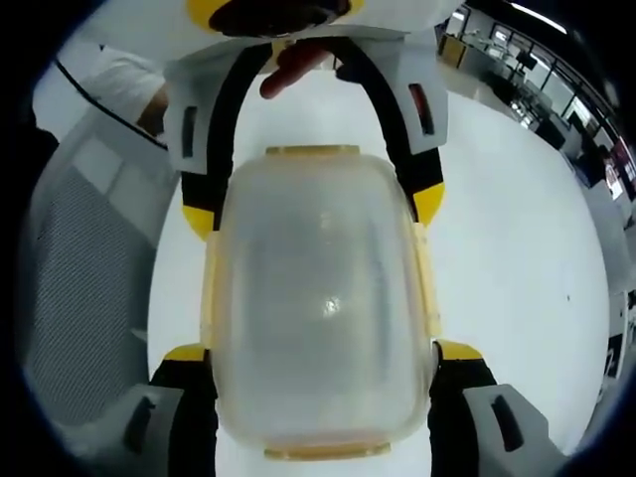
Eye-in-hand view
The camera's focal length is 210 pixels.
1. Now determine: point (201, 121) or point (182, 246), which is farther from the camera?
Point (182, 246) is the farther one.
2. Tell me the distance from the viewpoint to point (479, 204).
Depth: 8 inches.
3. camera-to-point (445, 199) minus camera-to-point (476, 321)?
Point (445, 199) sits 2 inches further back.
